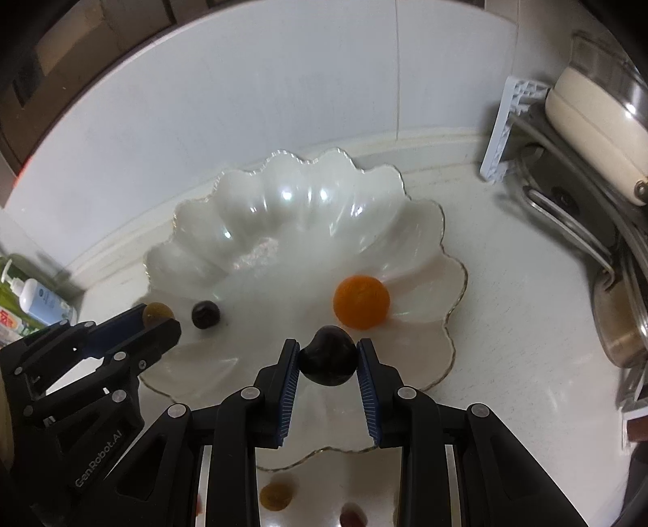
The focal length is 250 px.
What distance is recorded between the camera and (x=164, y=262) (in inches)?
8.62

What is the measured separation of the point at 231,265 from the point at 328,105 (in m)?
0.205

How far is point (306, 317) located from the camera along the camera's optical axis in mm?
225

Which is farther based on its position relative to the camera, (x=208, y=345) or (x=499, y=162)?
(x=499, y=162)

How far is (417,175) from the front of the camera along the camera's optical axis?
0.307 m

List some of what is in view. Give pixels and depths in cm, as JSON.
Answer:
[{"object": "dark plum", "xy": [329, 357], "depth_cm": 11.1}]

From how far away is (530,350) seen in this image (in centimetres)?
18.3

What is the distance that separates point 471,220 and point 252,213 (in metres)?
0.259

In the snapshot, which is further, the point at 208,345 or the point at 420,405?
the point at 208,345

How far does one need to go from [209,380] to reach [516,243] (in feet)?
1.186

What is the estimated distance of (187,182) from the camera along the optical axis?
0.824 ft

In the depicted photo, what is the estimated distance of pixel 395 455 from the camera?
16.4cm

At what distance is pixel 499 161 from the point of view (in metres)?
0.247

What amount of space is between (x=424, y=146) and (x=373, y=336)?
0.250m

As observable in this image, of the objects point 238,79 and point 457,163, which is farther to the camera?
point 457,163

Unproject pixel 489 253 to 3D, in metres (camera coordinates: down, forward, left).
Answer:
(-0.029, 0.240, -0.182)

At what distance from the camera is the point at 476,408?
0.213 ft

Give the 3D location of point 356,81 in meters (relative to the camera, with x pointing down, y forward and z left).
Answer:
(-0.205, 0.200, -0.030)
